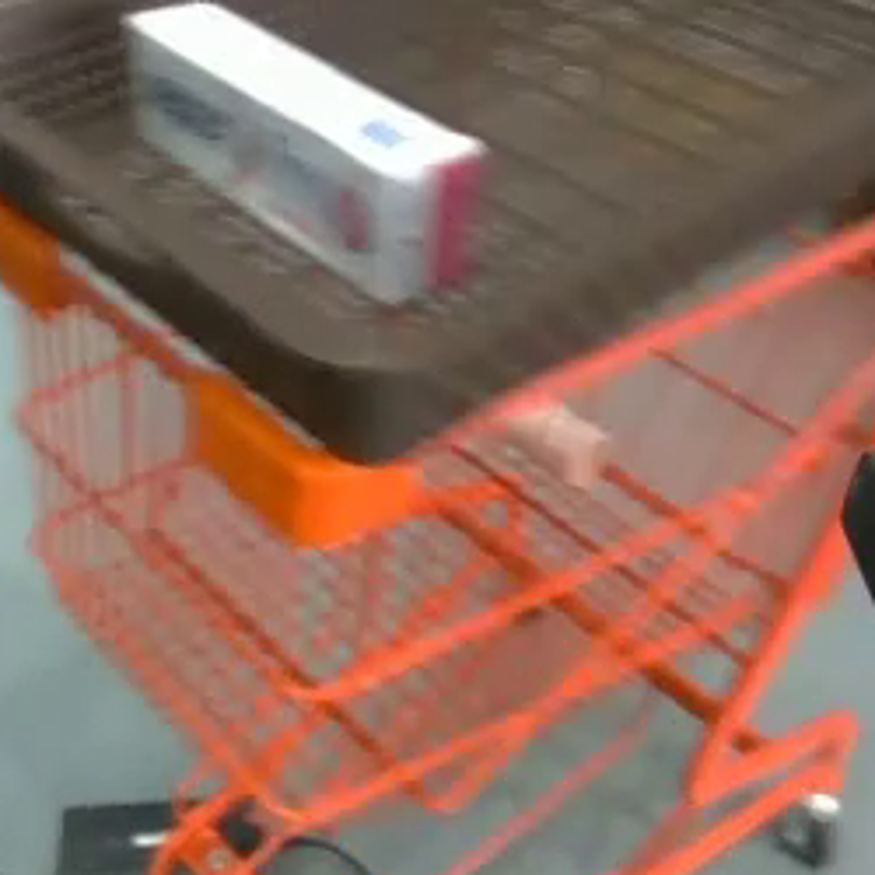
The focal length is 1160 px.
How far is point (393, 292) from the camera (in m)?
0.43
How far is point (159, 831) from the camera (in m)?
1.11
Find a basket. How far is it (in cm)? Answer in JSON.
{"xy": [694, 61], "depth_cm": 59.4}
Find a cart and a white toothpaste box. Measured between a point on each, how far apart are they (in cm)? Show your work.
Cart: pixel (607, 22), depth ≈ 61.9 cm
White toothpaste box: pixel (351, 169), depth ≈ 42.0 cm
Difference in the image plane ≈ 20.0 cm
Depth difference = 61.9 - 42.0 = 19.9 cm
Total distance = sqrt(difference in the image plane^2 + depth difference^2) = sqrt(20.0^2 + 19.9^2) = 28.2 cm
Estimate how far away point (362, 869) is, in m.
1.12
